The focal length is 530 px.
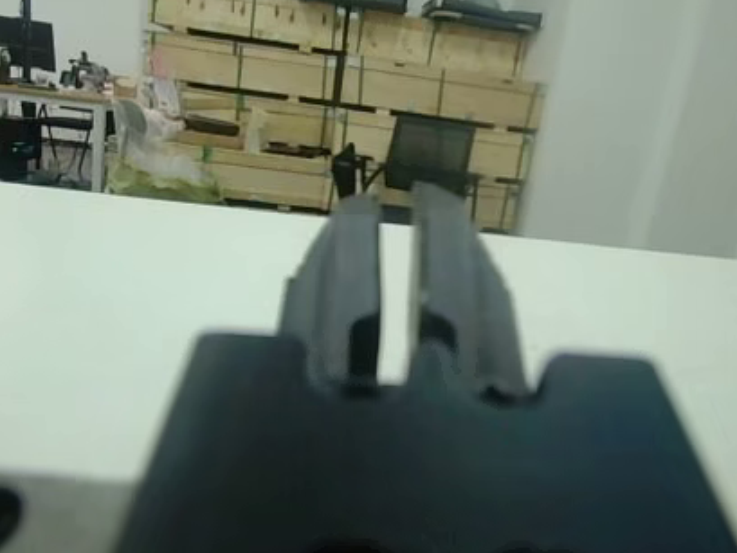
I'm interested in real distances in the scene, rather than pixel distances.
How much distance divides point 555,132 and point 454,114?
0.52m

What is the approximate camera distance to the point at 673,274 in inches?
24.44

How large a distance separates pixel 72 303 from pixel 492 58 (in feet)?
8.90

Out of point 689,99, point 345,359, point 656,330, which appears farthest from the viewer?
point 689,99

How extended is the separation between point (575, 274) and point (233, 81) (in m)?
2.65

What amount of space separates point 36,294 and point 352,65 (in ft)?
8.65

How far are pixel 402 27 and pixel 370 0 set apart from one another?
0.22 metres

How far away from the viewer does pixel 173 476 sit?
4.9 centimetres

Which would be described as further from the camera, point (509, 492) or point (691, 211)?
point (691, 211)

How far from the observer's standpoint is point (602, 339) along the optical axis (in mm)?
415

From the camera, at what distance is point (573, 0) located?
228.9cm

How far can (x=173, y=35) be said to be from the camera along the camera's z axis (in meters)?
2.74

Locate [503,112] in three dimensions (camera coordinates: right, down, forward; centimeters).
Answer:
(68.7, -83.5, 263.1)

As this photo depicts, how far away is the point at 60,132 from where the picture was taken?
358.0 cm

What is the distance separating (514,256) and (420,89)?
7.490 ft

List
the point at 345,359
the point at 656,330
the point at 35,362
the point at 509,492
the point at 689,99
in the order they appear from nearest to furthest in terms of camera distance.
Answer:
the point at 509,492 < the point at 345,359 < the point at 35,362 < the point at 656,330 < the point at 689,99

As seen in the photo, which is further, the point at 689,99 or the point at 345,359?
the point at 689,99

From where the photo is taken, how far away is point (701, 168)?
2.36m

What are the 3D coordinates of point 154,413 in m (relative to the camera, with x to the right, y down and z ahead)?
(-0.103, 0.066, 0.266)

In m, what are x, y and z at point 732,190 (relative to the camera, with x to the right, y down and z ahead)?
(1.688, -0.400, 2.362)

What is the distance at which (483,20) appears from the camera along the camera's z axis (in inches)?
101.02

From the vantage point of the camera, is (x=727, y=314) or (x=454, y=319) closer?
(x=454, y=319)

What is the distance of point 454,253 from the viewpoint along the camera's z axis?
84 millimetres
